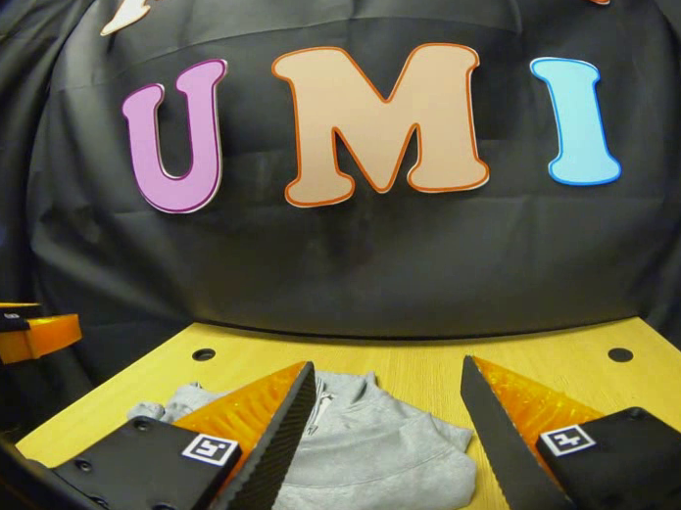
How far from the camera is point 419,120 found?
446 millimetres

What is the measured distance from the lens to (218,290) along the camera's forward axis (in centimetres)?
65.0

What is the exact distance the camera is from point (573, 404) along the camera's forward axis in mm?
81

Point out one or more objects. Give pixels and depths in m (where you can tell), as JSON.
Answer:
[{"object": "garment", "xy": [382, 461], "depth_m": 0.296}, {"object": "smooth yellow wooden table", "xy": [636, 394]}]

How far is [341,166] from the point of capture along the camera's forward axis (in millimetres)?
496

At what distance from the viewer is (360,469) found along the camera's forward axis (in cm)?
29.5

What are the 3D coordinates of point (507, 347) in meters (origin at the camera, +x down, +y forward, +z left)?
(0.212, 0.529, -0.317)

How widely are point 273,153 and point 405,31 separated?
328 millimetres

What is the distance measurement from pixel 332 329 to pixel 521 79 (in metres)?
0.635

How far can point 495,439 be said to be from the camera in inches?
3.50

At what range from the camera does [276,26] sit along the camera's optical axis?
0.434 m

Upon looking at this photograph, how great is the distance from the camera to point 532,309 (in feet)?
1.716

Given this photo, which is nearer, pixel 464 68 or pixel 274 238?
pixel 464 68

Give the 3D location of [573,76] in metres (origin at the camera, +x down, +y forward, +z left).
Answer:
(-0.337, 0.333, -0.380)

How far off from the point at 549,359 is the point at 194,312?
2.575ft

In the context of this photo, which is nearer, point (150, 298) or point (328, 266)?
point (328, 266)

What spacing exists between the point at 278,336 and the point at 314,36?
2.308ft
